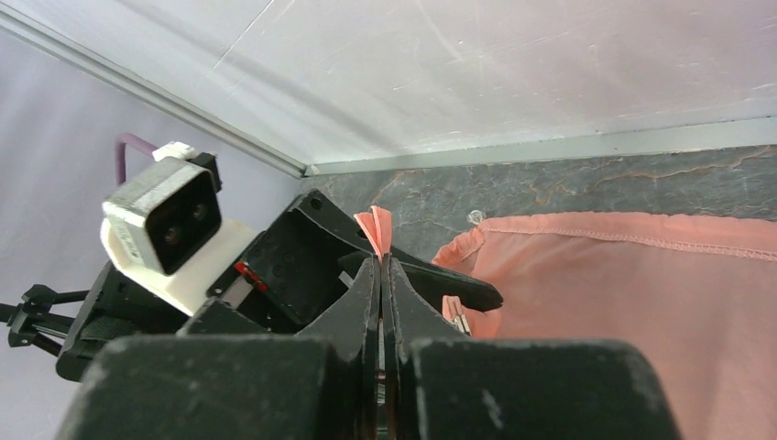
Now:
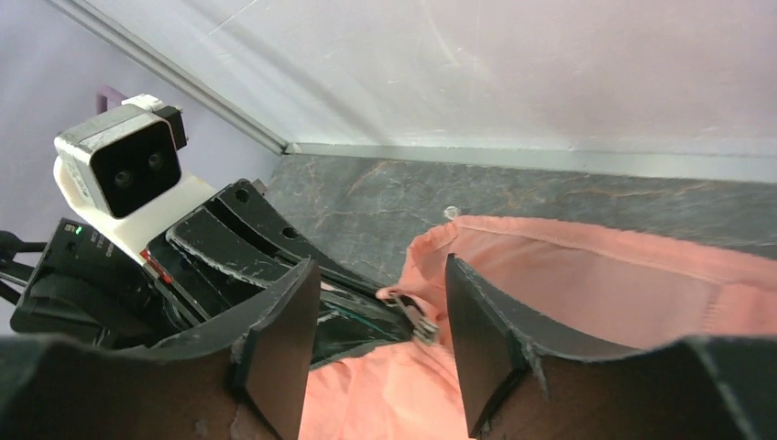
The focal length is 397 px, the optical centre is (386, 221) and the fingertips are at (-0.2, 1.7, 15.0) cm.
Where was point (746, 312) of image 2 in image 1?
out of view
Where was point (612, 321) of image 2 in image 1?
[673, 319]
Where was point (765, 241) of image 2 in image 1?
out of view
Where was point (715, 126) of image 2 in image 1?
[766, 84]
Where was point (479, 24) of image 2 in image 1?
[478, 11]
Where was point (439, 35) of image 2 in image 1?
[437, 30]
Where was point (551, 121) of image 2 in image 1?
[570, 105]
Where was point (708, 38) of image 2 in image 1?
out of view
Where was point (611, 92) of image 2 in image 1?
[636, 62]
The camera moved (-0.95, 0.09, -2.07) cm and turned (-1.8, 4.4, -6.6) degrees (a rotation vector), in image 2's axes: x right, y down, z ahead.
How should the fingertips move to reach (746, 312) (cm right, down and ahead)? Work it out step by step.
Match in image 1: out of view, so can't triangulate
Depth: about 22.2 cm
Right of the camera: about 20.3 cm
Down from the camera: about 5.1 cm
Offset = (right, down, depth) - fingertips = (20.3, 5.1, 22.2) - (-0.2, 1.7, 15.0) = (20.5, 3.4, 7.2) cm
If I closed now, would that point be between the fingertips? no
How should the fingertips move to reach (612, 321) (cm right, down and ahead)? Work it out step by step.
Match in image 1: (673, 319)
Lens distortion: small
Without the rotation = (673, 319) rotated by (1.8, -4.4, 6.6) degrees = (615, 330)
Disparity in y = 330 - 321 = 9 px, too small to triangulate
Depth: about 26.5 cm
Right of the camera = (x - centre x) * depth / focal length = (612 - 386) * 26.5 / 397 = 15.1 cm
Down from the camera = (y - centre y) * depth / focal length = (321 - 221) * 26.5 / 397 = 6.7 cm
Offset = (right, down, depth) - fingertips = (15.1, 6.7, 26.5) - (-0.2, 1.7, 15.0) = (15.3, 5.0, 11.5) cm
If I closed now, would that point be between the fingertips? no
